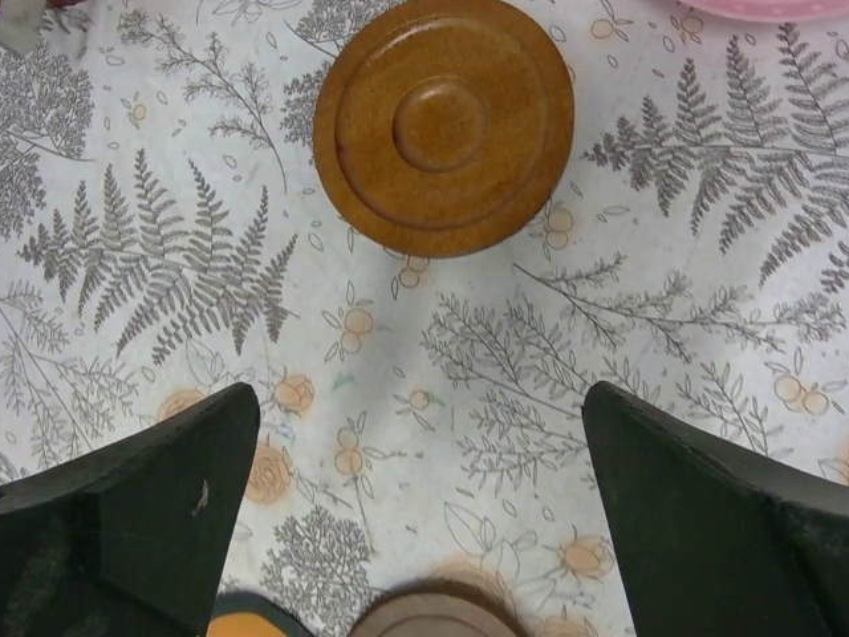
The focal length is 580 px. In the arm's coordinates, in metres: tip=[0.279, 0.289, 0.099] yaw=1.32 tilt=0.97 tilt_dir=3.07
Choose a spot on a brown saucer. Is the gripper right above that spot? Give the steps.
Brown saucer: pixel (443, 125)
Going straight down, the gripper lands at: (478, 383)
Offset right in the image ≈ -0.012 m
Offset up in the image ≈ 0.106 m
Image right, in the arm's axes = (cos(yaw), sin(yaw)) = (cos(1.32), sin(1.32)) = (0.248, 0.969)
Image up, in the arm's axes = (-sin(yaw), cos(yaw)) = (-0.969, 0.248)
Move = offset right * image right + offset up * image up = -0.012 * (0.248, 0.969) + 0.106 * (-0.969, 0.248) = (-0.106, 0.015) m
Goal = tip + move = (0.279, 0.289) + (-0.106, 0.015) = (0.173, 0.304) m
Length of the move = sqrt((-0.106)^2 + 0.015^2) = 0.107 m
Lined up (within 0.02 m)? 0.107 >= 0.02, so no
